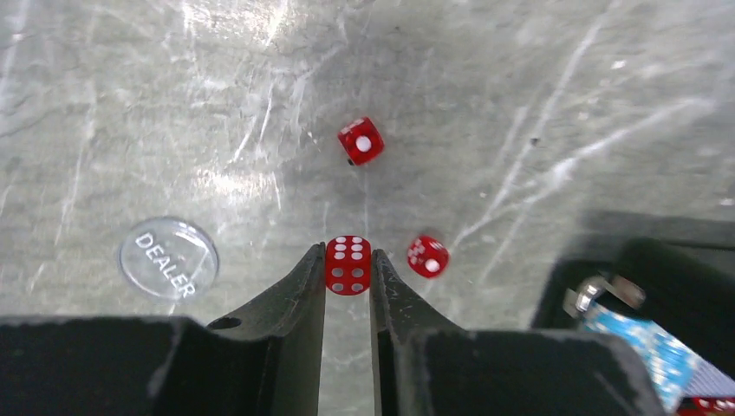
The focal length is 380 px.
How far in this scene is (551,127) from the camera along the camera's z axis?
0.201 meters

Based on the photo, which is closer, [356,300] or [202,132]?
[356,300]

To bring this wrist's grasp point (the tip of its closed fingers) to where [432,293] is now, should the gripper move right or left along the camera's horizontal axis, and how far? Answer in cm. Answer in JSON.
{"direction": "right", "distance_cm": 4.7}

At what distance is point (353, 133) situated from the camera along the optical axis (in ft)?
0.579

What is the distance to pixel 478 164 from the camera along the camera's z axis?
0.669 feet

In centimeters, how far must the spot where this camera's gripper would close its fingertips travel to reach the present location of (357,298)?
5.8

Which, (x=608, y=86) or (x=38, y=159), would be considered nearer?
(x=38, y=159)

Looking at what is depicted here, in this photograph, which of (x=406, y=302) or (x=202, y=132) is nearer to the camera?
(x=406, y=302)

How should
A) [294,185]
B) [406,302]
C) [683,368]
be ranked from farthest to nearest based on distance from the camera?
[683,368]
[294,185]
[406,302]

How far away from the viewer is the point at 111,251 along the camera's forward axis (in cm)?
19.7

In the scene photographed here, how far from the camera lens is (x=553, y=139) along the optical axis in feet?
0.669

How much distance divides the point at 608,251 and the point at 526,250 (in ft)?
0.189

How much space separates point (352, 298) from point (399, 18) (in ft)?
0.448

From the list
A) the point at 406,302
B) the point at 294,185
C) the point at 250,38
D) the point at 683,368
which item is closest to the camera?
the point at 406,302

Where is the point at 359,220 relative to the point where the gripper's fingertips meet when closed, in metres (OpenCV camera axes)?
(0.002, -0.012, 0.059)

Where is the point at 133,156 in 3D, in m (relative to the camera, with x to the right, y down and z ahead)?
(-0.113, -0.026, 0.180)

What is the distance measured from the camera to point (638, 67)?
7.63 inches

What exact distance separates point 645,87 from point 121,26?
258 millimetres

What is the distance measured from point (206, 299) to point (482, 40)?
0.203 m

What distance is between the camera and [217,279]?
0.212m

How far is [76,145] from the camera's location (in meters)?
0.175

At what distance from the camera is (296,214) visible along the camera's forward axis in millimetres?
202

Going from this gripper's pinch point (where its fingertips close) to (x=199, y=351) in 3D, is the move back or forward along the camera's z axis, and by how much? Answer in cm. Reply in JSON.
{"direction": "back", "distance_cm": 11.7}

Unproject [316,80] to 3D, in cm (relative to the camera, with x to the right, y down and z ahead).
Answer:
(-2.4, -6.2, 17.7)

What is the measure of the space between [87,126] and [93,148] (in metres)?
0.011

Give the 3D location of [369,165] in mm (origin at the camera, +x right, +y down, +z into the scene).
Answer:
(2, -24, 197)

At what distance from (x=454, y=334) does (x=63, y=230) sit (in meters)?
0.226
